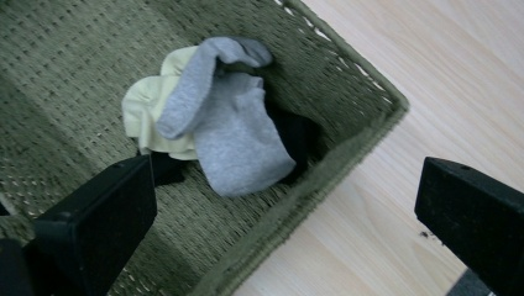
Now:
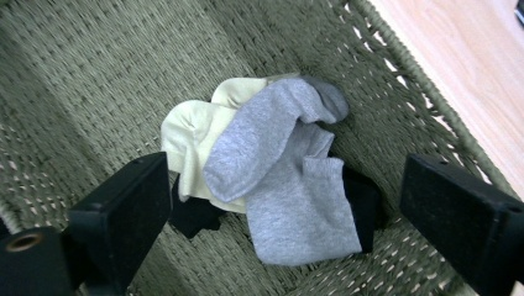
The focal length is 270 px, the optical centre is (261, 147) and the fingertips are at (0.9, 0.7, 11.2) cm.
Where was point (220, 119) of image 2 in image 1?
[168, 85]
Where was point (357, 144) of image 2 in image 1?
[293, 92]
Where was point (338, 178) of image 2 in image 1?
[259, 101]
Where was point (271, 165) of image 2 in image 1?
[203, 102]
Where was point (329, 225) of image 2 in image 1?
[261, 144]
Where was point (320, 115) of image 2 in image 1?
[240, 57]
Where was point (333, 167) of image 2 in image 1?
[255, 94]
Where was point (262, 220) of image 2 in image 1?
[210, 155]
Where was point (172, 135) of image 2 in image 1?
[130, 107]
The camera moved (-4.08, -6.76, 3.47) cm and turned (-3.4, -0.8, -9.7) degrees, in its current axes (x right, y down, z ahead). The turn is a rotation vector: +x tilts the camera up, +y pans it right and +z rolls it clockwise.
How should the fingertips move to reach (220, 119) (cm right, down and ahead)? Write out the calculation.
In image 1: (168, 85)
Lens distortion: small
Corrected for the turn = (168, 85) rotated by (3.4, 0.8, 9.7) degrees = (184, 53)
Parallax in y = 53 - 119 = -66 px
Pixels from centre = 53 - 147 = -94 px
Depth = (focal length * move down - pixels from centre * move ahead) / parallax = (270 * (-6.76) - (-94) * 3.47) / (-66) = (-1825.2 - (-326.18)) / (-66) = -1499.02 / (-66) = 22.7 cm
Right of the camera = (x - centre x) * depth / focal length = (220 - 261) * 22.7 / 270 = -3.4 cm
Down from the camera = (y - centre y) * depth / focal length = (119 - 147) * 22.7 / 270 = -2.4 cm
From the fingertips = (right, down, depth) - fingertips = (-3.4, -2.4, 22.7) - (0.9, 0.7, 11.2) = (-4.3, -3.1, 11.5) cm
Is that point where the fingertips would close? no
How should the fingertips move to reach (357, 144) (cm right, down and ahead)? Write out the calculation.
In image 1: (293, 92)
Lens distortion: small
Corrected for the turn = (293, 92) rotated by (3.4, 0.8, 9.7) degrees = (308, 82)
Parallax in y = 82 - 144 = -62 px
Pixels from centre = 82 - 147 = -65 px
Depth = (focal length * move down - pixels from centre * move ahead) / parallax = (270 * (-6.76) - (-65) * 3.47) / (-62) = (-1825.2 - (-225.55)) / (-62) = -1599.65 / (-62) = 25.8 cm
Right of the camera = (x - centre x) * depth / focal length = (357 - 261) * 25.8 / 270 = 9.2 cm
Down from the camera = (y - centre y) * depth / focal length = (144 - 147) * 25.8 / 270 = -0.3 cm
From the fingertips = (right, down, depth) - fingertips = (9.2, -0.3, 25.8) - (0.9, 0.7, 11.2) = (8.3, -1.0, 14.6) cm
Is that point where the fingertips would close? no
